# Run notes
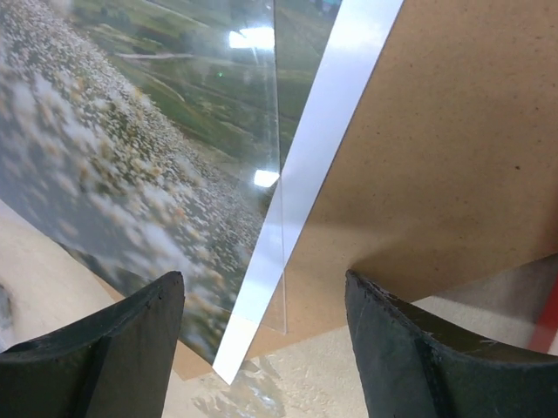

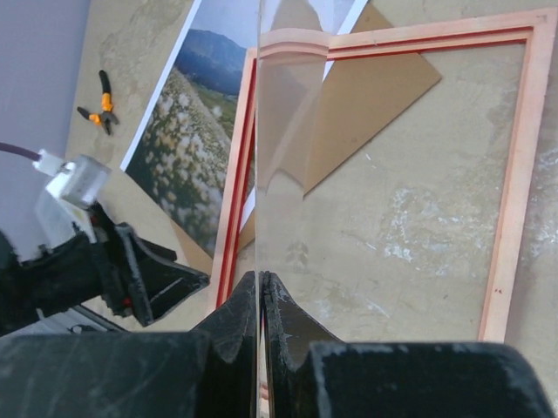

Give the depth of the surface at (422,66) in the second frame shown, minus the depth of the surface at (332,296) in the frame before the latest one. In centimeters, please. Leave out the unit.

23.6

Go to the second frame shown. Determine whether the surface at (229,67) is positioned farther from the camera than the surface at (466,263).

yes

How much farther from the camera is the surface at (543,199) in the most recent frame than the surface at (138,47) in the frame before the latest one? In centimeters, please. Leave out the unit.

18.3

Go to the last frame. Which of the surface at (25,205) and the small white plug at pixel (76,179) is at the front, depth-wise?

small white plug at pixel (76,179)

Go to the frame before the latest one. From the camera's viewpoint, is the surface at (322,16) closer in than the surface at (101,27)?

yes

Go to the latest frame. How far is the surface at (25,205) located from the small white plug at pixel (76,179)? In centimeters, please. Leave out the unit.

57.3

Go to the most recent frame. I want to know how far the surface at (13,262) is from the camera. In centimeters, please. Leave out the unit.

27.0

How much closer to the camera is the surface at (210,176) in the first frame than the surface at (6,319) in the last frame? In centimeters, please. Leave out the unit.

13.3

